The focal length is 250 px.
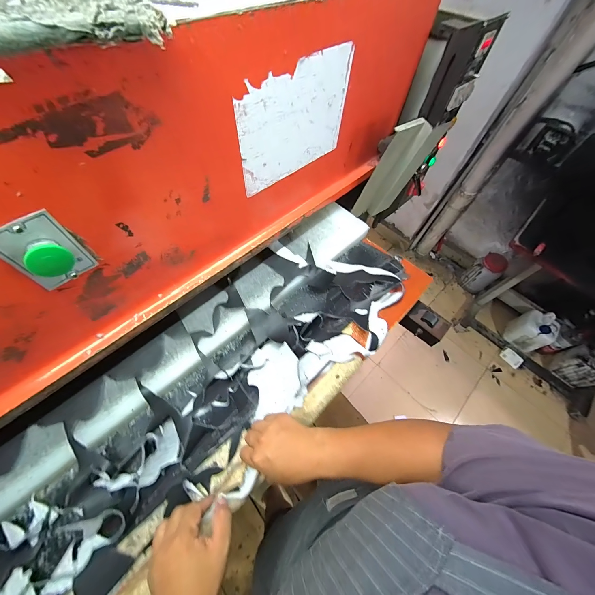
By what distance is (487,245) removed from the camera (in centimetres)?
177.1

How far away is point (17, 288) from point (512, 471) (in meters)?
0.532

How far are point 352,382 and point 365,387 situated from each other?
0.081 meters

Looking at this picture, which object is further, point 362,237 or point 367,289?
point 362,237

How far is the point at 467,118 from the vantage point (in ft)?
4.115

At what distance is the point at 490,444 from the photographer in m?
0.268

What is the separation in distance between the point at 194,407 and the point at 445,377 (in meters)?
1.546

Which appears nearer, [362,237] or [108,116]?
[108,116]

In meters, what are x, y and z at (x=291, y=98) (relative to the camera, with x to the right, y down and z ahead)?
(-0.009, -0.303, 0.384)

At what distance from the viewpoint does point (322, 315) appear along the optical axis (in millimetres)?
549

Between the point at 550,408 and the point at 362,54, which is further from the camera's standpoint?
the point at 550,408

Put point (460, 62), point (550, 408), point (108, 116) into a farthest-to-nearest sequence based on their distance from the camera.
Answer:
1. point (550, 408)
2. point (460, 62)
3. point (108, 116)

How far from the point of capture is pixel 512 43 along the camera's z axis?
99.0 cm

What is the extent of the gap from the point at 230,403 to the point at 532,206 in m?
1.879

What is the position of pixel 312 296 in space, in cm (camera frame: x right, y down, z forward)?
(3.6, -0.2, 60.3)

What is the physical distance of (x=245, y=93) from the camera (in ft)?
1.075

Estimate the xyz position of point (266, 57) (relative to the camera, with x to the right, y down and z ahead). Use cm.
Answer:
(-3.9, -30.2, 31.8)

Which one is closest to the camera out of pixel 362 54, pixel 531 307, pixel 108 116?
pixel 108 116

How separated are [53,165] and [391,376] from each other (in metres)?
1.594

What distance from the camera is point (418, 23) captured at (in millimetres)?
478

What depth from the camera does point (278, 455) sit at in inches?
13.16

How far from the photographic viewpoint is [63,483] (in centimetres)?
39.5

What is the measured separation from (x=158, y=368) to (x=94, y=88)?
1.311ft
